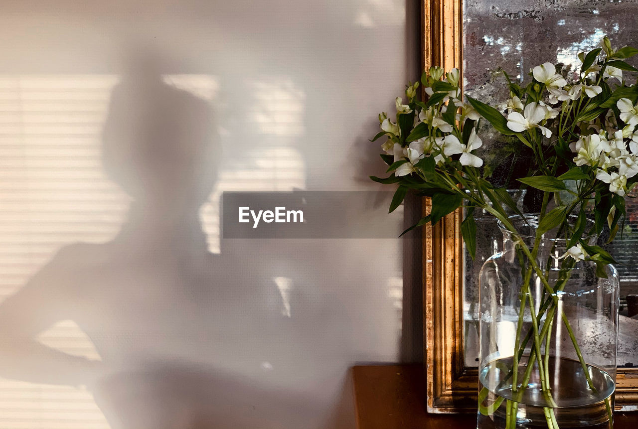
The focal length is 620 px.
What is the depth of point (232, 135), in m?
1.05
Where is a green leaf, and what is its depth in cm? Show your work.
Pixel: (544, 183)
Edge pixels: (517, 179), (566, 188)
Apparent span = √((566 - 517)² + (188 - 179)²) = 50 px
True span ≈ 6.1 cm
Depth = focal length × true span / apparent span = 620 × 6.1 / 50 = 75.6 cm
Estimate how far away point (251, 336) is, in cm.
108.0
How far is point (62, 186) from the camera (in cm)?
106.9
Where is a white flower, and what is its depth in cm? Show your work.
Pixel: (528, 119)
Edge pixels: (507, 121), (544, 117)
Apparent span = √((544 - 507)² + (121 - 117)²) = 37 px
True span ≈ 4.6 cm
Depth = focal length × true span / apparent span = 620 × 4.6 / 37 = 77.1 cm
